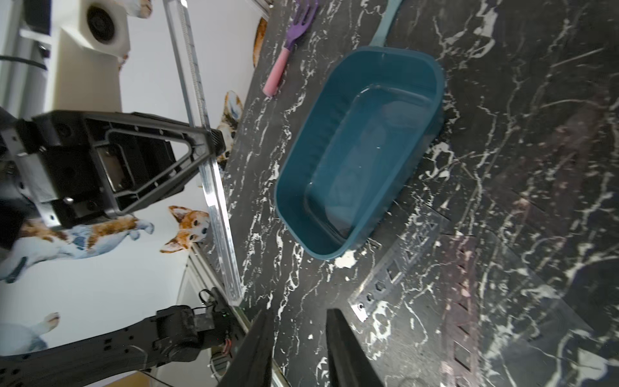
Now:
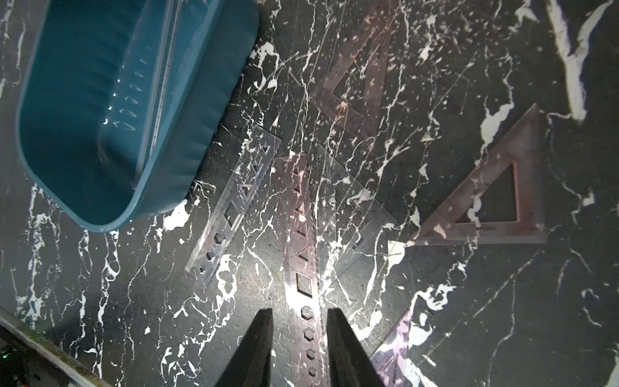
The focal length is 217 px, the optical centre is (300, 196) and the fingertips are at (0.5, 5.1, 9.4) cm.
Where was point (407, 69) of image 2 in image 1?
[615, 177]
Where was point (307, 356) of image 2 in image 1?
out of view
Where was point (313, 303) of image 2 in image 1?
[470, 377]
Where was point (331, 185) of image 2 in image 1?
[503, 271]
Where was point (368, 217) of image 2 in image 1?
[551, 315]
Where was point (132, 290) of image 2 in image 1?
[304, 302]
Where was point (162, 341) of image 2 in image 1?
[320, 350]
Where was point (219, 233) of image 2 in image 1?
[380, 282]
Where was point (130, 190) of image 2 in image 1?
[327, 233]
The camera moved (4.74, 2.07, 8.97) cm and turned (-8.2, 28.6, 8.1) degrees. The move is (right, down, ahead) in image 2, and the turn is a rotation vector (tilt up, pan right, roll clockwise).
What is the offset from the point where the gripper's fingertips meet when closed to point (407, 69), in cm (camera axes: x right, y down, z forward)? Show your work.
Same point in image 1: (615, 177)
Lens distortion: small, but non-square pixels can throw off triangulation
Depth ≈ 17.0 cm
Right of the camera ≈ 8.4 cm
Down from the camera ≈ -9.3 cm
Offset = (right, down, depth) − fingertips = (8.4, -9.3, 17.0) − (0.5, 5.1, 9.4) = (7.9, -14.4, 7.6) cm
If I closed now, would that point be between the fingertips? no
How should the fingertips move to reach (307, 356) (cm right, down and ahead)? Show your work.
Same point in image 1: out of view, so can't triangulate
Depth ≈ 19.8 cm
Right of the camera ≈ 0.6 cm
Down from the camera ≈ 13.7 cm
Offset = (right, down, depth) − fingertips = (0.6, 13.7, 19.8) − (0.5, 5.1, 9.4) = (0.1, 8.6, 10.4) cm
If I closed now, would that point be between the fingertips? no
